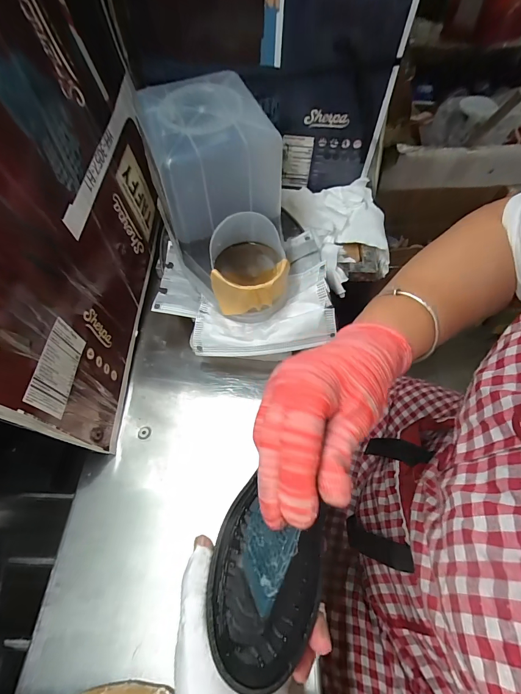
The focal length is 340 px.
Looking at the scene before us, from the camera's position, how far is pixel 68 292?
31.8 centimetres

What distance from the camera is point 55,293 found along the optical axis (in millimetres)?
300

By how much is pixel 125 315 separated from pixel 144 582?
28.8 centimetres

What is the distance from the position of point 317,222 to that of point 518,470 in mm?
415

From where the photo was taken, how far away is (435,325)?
0.881 feet

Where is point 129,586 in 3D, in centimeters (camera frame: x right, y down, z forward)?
(-11.8, 21.5, 30.9)

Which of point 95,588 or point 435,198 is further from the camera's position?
point 435,198

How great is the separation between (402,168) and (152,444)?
111.6 centimetres

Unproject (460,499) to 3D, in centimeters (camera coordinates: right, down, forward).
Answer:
(12.8, 9.8, 22.1)

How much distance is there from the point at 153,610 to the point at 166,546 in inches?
1.91

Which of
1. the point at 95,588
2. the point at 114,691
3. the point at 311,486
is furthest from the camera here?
the point at 95,588

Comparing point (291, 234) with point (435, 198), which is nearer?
point (291, 234)

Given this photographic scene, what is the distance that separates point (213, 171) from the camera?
1.182ft

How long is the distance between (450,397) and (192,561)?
1.468 ft

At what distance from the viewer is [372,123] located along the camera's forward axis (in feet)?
1.600

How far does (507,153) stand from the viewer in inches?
42.03

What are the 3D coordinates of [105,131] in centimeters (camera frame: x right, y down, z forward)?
(-17.9, -24.9, 39.8)

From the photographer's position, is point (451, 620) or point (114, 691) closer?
point (451, 620)

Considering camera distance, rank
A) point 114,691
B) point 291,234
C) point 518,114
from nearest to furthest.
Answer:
point 114,691, point 291,234, point 518,114

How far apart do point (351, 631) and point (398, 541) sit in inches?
5.23

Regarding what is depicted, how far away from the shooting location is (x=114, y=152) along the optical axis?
0.419 m

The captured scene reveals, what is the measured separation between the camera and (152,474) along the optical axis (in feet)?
1.207

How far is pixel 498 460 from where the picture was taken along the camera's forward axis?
0.216 m
